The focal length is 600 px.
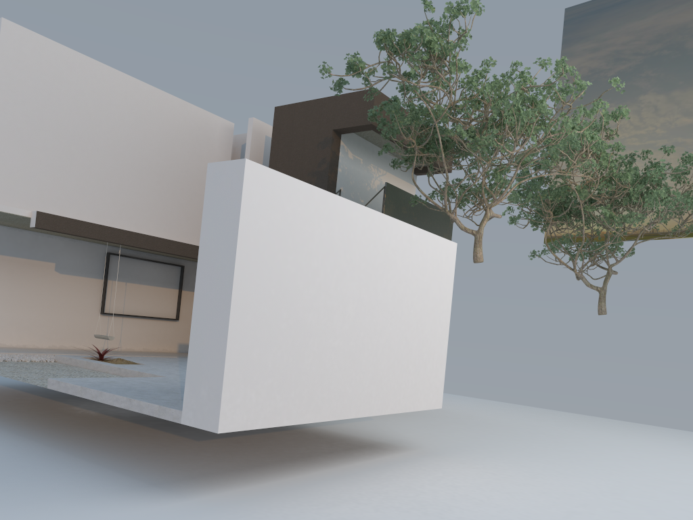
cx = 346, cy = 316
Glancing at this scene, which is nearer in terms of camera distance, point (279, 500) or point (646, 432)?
point (279, 500)

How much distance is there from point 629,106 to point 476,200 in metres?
12.4

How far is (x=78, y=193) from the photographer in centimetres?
1184

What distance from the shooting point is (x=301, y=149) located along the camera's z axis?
42.7 ft

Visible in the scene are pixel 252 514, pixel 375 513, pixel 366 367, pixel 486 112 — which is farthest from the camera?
pixel 486 112

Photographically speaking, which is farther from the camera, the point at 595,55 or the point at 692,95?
the point at 595,55

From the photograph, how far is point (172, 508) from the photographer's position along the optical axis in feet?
16.4

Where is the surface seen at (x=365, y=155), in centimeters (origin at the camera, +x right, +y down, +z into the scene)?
(44, -366, 1358)

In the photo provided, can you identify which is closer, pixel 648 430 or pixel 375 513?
pixel 375 513

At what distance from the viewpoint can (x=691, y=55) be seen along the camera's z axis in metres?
19.0

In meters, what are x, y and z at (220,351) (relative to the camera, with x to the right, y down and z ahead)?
(-1.08, 0.30, 5.12)

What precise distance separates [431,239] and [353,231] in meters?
1.77

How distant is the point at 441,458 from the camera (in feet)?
26.8

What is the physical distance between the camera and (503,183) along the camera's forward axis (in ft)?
35.8

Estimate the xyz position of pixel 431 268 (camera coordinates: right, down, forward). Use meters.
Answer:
(1.13, -0.64, 7.95)

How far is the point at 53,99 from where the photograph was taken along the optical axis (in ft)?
37.1

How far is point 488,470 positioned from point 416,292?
2468 millimetres

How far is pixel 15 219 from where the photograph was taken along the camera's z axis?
973cm

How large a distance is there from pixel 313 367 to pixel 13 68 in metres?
8.83

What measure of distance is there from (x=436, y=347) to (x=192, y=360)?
3.89 metres

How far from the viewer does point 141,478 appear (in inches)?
228

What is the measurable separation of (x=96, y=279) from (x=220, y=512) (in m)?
8.69

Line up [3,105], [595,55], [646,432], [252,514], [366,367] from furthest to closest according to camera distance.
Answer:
[595,55] > [646,432] > [3,105] > [366,367] > [252,514]
